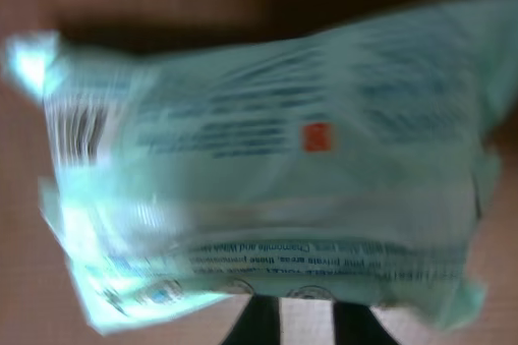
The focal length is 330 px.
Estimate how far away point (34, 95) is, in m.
0.103
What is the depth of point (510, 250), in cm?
10.3
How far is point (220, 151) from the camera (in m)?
0.083
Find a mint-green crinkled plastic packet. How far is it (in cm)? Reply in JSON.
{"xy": [276, 168], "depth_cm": 8.0}
